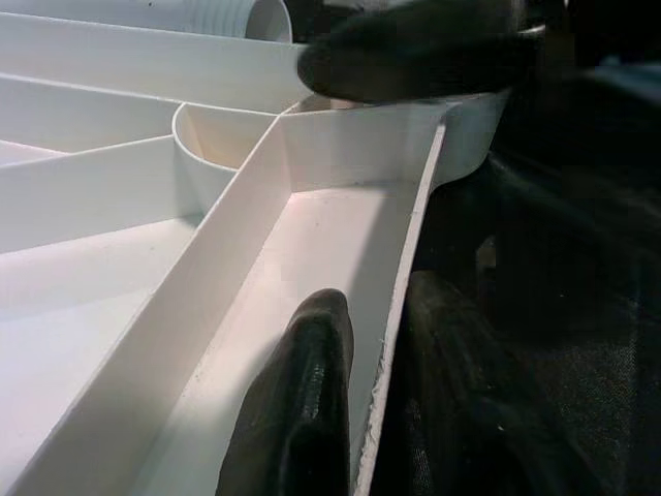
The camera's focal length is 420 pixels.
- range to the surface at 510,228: 150 millimetres
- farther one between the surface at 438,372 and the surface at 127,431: The surface at 127,431
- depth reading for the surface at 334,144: 161 millimetres
